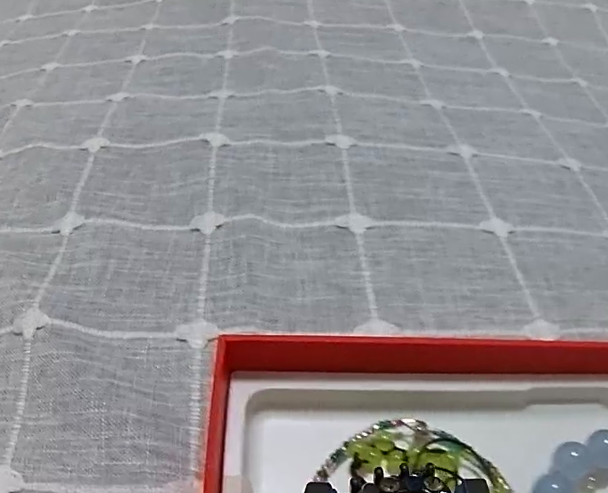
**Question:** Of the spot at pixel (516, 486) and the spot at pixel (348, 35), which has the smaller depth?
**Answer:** The spot at pixel (516, 486)

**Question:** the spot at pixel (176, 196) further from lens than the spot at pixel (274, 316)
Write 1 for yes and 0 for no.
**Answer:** 1

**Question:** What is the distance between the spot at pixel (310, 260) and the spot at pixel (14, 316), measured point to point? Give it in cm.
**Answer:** 13.5 centimetres

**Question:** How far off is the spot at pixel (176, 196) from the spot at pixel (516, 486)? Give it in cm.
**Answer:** 21.6 centimetres

